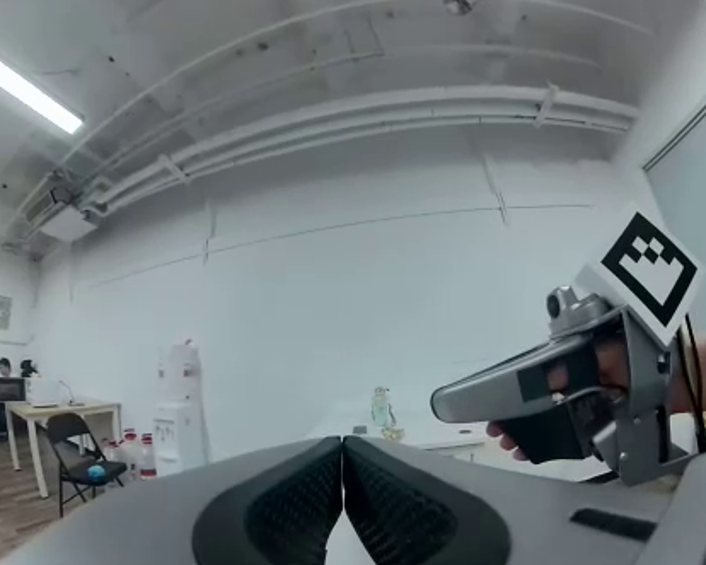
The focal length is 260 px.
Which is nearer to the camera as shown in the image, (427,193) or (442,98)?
(442,98)

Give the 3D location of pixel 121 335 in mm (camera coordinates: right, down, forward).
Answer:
(-2437, 499, 2100)

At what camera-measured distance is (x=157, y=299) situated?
2112mm

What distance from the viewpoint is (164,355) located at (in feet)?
5.506

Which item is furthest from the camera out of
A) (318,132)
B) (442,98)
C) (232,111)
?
(232,111)

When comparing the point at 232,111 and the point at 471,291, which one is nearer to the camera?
the point at 471,291

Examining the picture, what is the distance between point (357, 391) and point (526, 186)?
2054 mm

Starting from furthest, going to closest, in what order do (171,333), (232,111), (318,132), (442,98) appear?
1. (232,111)
2. (171,333)
3. (318,132)
4. (442,98)

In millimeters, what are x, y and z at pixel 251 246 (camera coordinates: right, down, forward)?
(-843, -311, 2065)

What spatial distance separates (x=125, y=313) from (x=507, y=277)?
3544 millimetres

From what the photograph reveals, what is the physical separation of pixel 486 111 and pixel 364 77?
3.727ft

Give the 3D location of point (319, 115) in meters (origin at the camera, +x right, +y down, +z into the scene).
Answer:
(-0.213, -1.140, 1.607)

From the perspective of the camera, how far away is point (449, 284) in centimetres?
172.3

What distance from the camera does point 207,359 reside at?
6.094 feet

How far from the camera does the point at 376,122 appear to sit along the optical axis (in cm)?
169.7

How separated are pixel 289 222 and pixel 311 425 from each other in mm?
1577

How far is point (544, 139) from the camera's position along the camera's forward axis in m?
1.948

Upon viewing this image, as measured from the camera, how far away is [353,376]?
1.650 meters

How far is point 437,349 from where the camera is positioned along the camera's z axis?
161.6 cm

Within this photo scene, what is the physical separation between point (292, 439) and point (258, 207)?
1921 mm

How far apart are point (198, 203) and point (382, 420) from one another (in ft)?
8.398

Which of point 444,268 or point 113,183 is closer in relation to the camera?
point 444,268

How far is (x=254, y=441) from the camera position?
5.333ft
